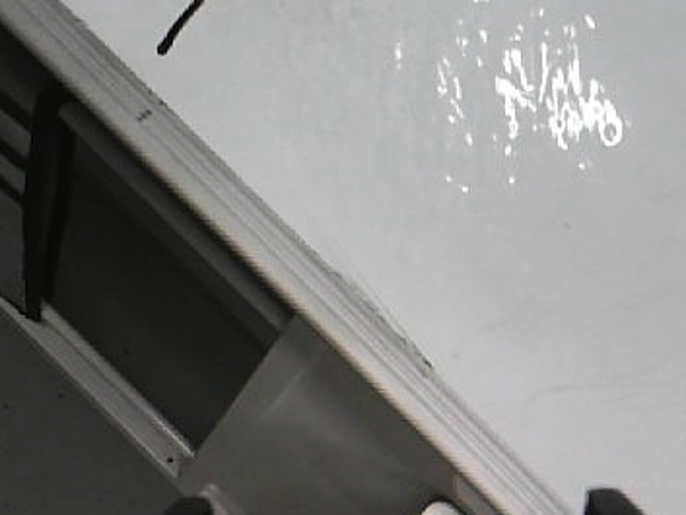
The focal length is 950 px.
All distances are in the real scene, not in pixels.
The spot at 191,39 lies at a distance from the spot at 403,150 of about 8.2 centimeters.
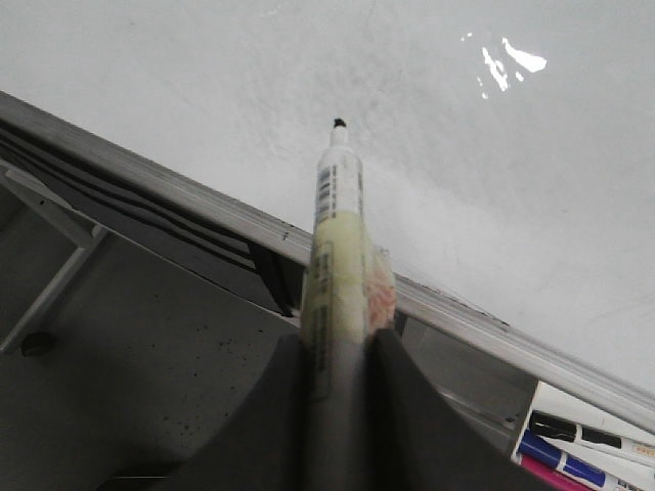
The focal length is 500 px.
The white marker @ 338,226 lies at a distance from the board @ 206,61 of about 19.5 centimeters.
